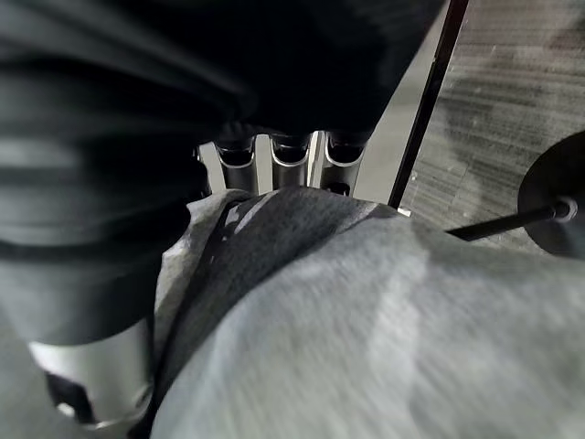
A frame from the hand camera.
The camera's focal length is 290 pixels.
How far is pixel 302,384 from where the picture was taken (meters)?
0.061

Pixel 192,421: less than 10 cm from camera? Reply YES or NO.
YES

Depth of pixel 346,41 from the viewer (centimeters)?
6.1

